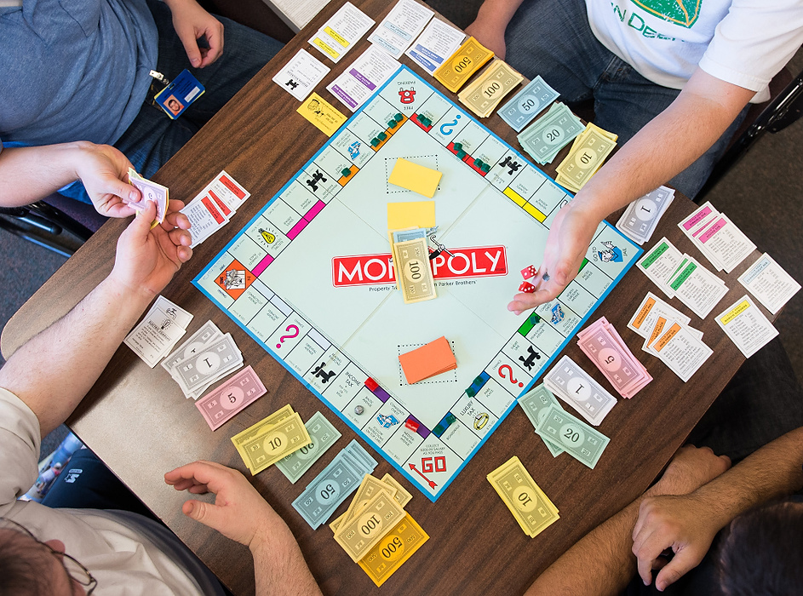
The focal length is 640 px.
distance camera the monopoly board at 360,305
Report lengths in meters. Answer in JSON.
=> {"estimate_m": 0.967}
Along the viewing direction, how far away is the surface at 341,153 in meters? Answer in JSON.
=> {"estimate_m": 1.027}
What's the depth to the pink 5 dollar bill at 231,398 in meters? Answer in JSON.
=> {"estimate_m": 0.939}
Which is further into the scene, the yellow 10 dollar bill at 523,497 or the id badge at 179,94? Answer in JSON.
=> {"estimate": "id badge"}
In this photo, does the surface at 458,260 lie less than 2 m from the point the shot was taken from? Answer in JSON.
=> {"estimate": true}
